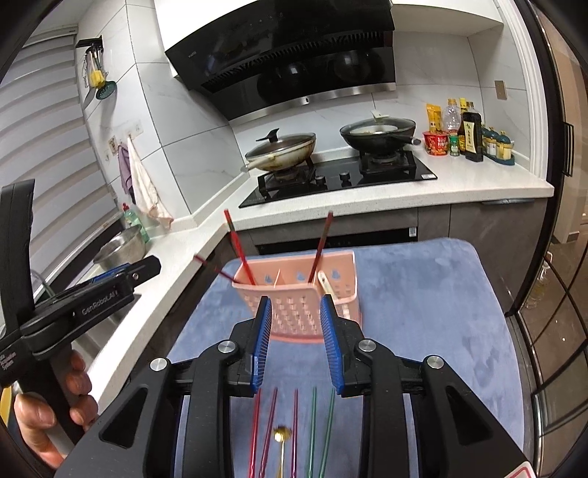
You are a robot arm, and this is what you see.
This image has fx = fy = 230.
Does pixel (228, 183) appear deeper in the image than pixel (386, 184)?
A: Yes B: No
A: Yes
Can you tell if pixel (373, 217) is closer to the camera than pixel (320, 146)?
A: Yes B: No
A: Yes
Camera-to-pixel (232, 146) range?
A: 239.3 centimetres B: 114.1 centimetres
B: 114.1 centimetres
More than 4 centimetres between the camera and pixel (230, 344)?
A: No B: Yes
B: Yes
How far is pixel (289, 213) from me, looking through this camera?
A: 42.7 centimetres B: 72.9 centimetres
B: 72.9 centimetres
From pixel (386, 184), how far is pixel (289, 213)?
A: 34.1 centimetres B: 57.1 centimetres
A: 34.1 centimetres
